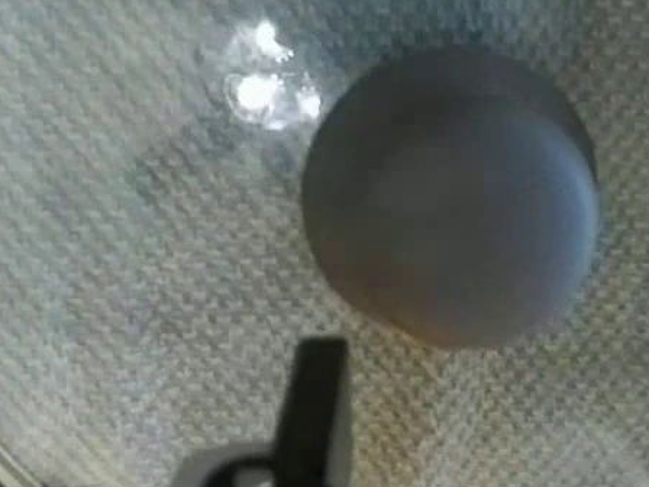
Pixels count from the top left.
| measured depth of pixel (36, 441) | 27.5 cm |
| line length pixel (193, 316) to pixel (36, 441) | 5.2 cm |
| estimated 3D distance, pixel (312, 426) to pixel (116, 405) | 15.4 cm |
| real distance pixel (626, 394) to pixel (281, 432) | 17.5 cm |
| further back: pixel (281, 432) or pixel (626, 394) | pixel (626, 394) |
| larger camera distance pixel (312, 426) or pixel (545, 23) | pixel (545, 23) |
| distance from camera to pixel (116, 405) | 27.3 cm |
